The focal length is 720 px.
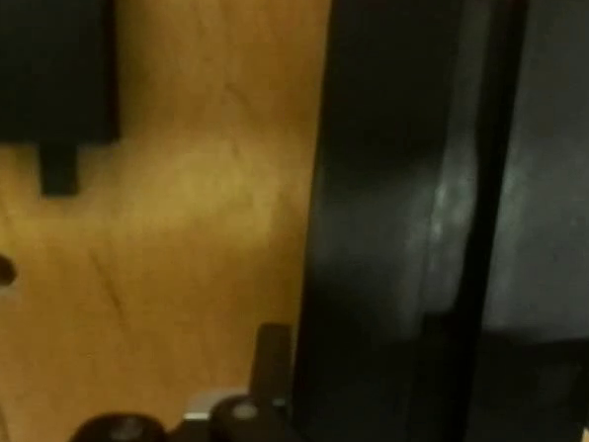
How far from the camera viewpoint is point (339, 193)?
0.494ft

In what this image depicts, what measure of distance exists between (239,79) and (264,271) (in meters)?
0.044

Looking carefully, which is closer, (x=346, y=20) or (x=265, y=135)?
(x=346, y=20)

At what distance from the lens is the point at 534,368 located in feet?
0.513

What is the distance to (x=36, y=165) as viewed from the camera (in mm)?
165

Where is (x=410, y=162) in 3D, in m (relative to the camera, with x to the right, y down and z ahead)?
(0.024, -0.012, 0.148)

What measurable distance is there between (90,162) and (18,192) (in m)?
0.018

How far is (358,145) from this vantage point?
0.487 ft

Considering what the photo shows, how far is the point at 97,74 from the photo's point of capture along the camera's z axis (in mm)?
148

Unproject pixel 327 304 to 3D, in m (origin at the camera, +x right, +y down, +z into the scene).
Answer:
(0.007, 0.018, 0.154)

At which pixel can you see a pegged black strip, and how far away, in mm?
(33, 24), 146 mm

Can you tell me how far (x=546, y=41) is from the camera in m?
0.145

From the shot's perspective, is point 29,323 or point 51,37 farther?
point 29,323

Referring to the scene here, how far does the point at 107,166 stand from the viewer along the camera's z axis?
0.545 ft

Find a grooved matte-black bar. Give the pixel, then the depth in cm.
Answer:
[472, 231], 15.6 cm

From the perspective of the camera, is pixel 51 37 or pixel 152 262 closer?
pixel 51 37

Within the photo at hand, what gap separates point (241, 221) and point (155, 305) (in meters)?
0.029

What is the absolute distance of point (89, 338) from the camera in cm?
17.3

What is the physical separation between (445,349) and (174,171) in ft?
0.240
